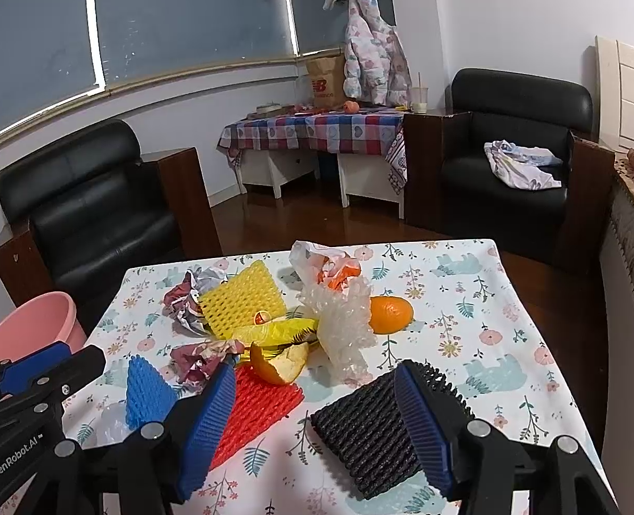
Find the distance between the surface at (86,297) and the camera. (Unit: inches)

Looking through the camera, the surface at (86,297) is about 37 in away.

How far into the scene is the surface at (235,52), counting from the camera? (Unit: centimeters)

The surface at (235,52) has a depth from the camera of 190 cm.

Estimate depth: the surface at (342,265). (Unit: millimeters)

The distance from the camera to the surface at (342,265) is 329 mm.

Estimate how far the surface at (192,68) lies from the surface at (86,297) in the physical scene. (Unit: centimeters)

As the crow flies, the surface at (86,297) to the surface at (192,68) is 156 cm.

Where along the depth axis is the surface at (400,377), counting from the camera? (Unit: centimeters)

Seen from the camera, the surface at (400,377) lies at a depth of 11 cm.

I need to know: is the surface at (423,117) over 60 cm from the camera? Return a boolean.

True

